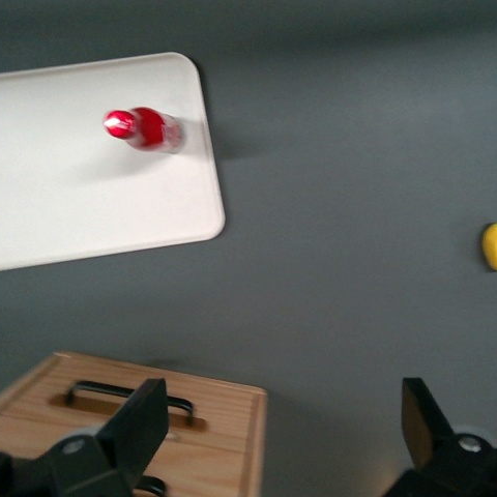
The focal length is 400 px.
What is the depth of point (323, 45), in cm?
56.6
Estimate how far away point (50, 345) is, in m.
0.63
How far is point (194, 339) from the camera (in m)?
0.65
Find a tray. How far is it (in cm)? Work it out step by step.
Position in the image: (63, 207)
Edge pixels: (76, 65), (99, 256)
Span in pixels = √((99 − 76)² + (256 − 65)²) = 192 px
Real span ≈ 27.1 cm
Depth = focal length × real span / span in pixels = 400 × 27.1 / 192 = 56.5 cm
